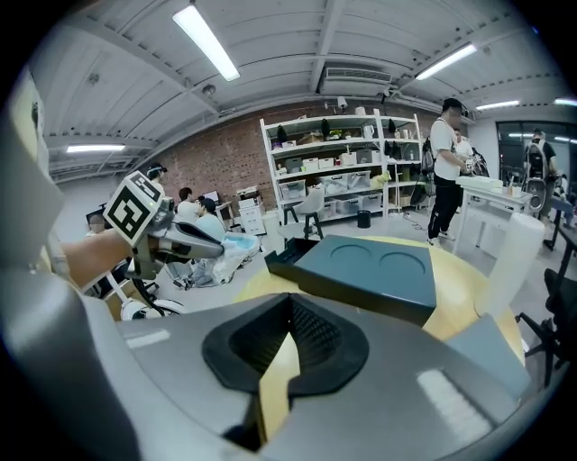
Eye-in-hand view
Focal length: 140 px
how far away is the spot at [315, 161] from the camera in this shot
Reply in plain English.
The z-distance from the camera to the spot at [315, 161] is 207.0 centimeters.

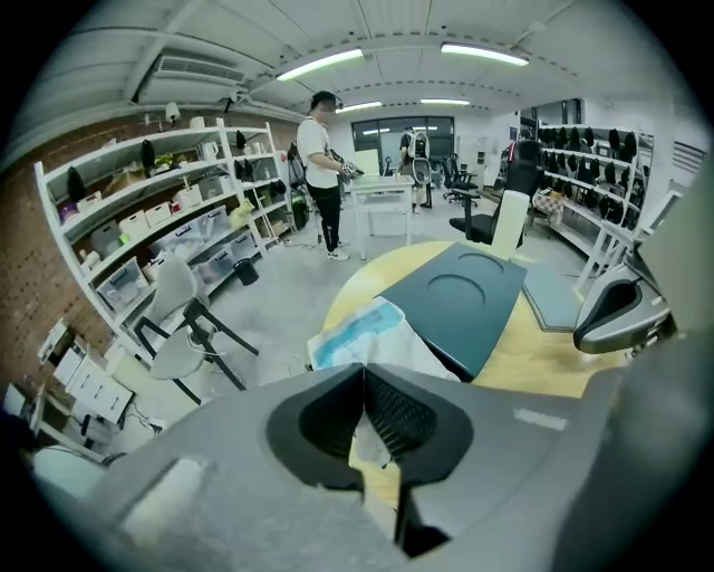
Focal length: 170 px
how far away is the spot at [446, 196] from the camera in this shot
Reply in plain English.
The z-distance from the camera to the spot at [446, 196] is 419.4 centimeters.

